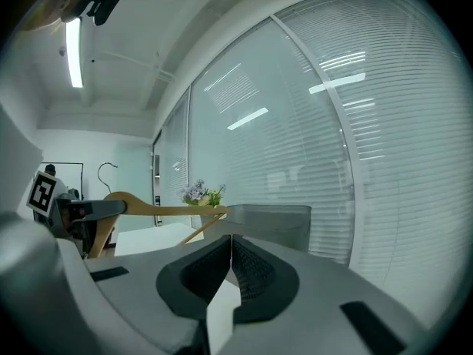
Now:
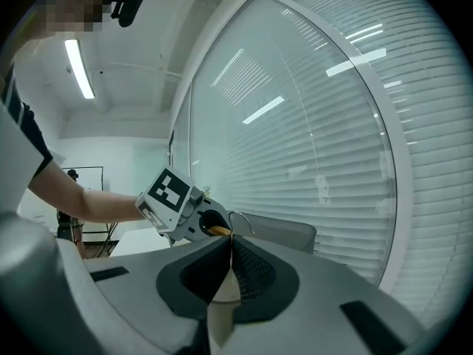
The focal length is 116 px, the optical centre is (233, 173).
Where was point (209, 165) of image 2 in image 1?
[215, 167]
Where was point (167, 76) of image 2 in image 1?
[159, 75]
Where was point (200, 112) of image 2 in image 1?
[203, 118]
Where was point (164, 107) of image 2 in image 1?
[150, 105]
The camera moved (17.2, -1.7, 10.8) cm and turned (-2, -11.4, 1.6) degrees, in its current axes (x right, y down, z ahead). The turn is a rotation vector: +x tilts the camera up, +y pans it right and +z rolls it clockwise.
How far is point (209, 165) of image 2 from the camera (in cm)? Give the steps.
Same point in image 1: (215, 167)
Lens distortion: small
Without the rotation = (215, 167) rotated by (2, 11.4, -1.6) degrees = (238, 163)
Shift in x = 238 − 209 = 29 px
Pixels from centre = 238 − 233 = 5 px
Depth = (focal length × move right − pixels from centre × move ahead) / shift = (116 × 17.2 − 5 × 10.8) / 29 = (1995.2 − 54) / 29 = 1941.2 / 29 = 66.9 cm
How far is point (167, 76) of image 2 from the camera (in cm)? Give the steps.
Same point in image 1: (159, 75)
Lens distortion: too large to triangulate
Depth ≈ 175.0 cm
